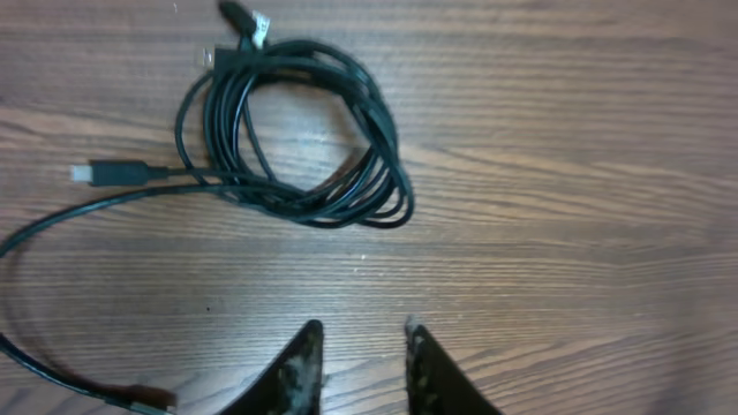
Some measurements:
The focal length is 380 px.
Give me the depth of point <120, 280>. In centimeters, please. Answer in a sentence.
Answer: From the viewpoint of this photo, point <120, 280> is 22.9 cm away.
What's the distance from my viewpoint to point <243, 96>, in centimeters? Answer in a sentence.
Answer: Measured from the camera, point <243, 96> is 21.5 cm away.
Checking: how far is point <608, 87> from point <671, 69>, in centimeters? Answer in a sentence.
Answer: Point <671, 69> lies at a distance from point <608, 87> of about 7.6 cm.
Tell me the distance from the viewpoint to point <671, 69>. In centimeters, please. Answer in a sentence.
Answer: The distance between the lens and point <671, 69> is 33.8 cm.
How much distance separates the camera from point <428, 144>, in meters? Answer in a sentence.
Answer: Point <428, 144> is at a depth of 0.277 m.
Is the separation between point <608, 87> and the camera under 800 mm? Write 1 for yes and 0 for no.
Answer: 1
